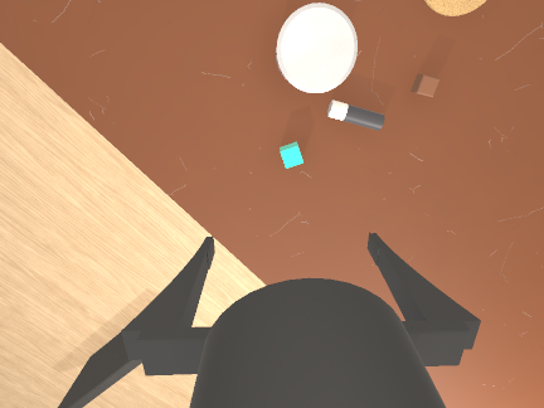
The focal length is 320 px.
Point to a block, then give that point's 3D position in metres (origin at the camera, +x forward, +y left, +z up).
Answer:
(291, 155), at (0.409, -0.025, 0.063)

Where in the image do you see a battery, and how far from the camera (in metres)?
(355,115), 0.392 metres

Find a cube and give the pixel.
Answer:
(425, 85)

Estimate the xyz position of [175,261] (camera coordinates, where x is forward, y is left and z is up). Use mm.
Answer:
(1326, 400, -237)

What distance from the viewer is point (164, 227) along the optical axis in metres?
1.264

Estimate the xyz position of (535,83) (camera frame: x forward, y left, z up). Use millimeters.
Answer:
(395, -337, 154)

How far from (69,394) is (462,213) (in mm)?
1593

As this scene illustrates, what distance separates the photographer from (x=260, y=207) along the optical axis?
464 millimetres

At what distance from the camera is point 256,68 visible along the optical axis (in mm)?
391

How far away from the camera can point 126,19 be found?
37.2 centimetres

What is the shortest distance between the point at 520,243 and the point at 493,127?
0.203m

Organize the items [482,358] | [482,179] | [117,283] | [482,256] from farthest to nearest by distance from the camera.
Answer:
[117,283] > [482,358] > [482,256] > [482,179]

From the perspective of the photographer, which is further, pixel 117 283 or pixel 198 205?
pixel 117 283

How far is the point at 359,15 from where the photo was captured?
0.368 metres

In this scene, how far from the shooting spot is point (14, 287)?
54.31 inches

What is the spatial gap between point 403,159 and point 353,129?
0.279 ft

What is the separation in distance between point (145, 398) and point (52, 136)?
53.19 inches

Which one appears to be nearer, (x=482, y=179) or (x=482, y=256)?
(x=482, y=179)

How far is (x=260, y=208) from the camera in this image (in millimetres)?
465

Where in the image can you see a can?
(316, 48)

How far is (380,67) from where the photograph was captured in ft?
1.278
